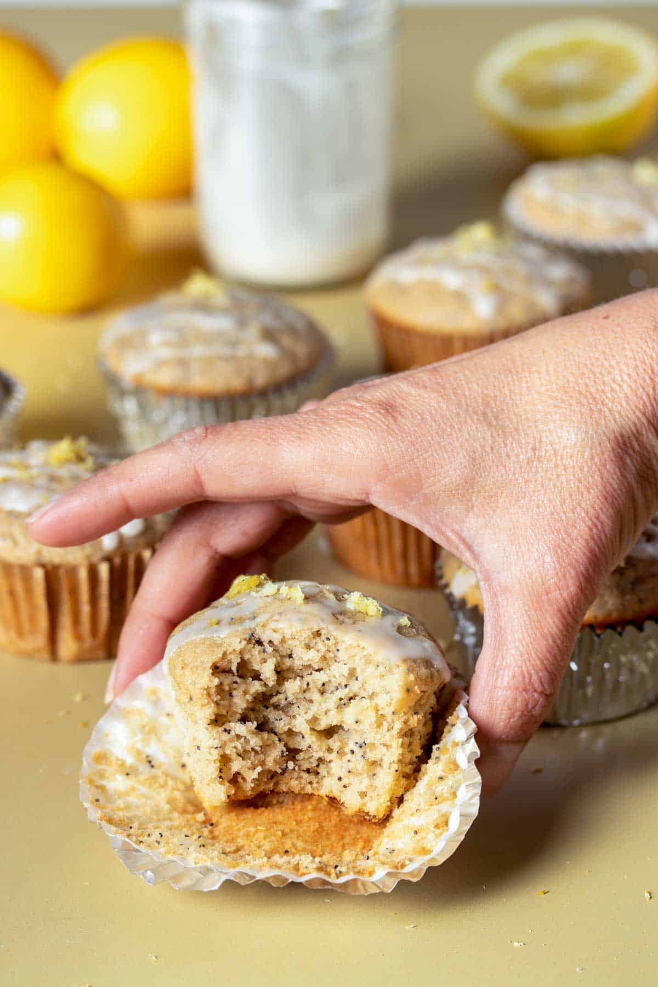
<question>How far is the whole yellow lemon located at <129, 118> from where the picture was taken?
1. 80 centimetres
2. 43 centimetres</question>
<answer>1. 80 centimetres</answer>
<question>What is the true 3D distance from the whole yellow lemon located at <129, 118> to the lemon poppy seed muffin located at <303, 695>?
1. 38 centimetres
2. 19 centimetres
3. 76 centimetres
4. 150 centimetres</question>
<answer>1. 38 centimetres</answer>
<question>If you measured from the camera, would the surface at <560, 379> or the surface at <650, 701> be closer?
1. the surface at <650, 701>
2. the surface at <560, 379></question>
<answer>2. the surface at <560, 379></answer>
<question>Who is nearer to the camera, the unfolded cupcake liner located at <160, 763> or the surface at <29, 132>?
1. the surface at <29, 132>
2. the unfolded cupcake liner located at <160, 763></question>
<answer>2. the unfolded cupcake liner located at <160, 763></answer>
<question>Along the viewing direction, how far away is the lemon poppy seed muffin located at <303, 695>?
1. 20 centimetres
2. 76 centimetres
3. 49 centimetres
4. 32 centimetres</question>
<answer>3. 49 centimetres</answer>
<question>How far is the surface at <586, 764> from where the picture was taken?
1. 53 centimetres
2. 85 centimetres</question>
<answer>1. 53 centimetres</answer>
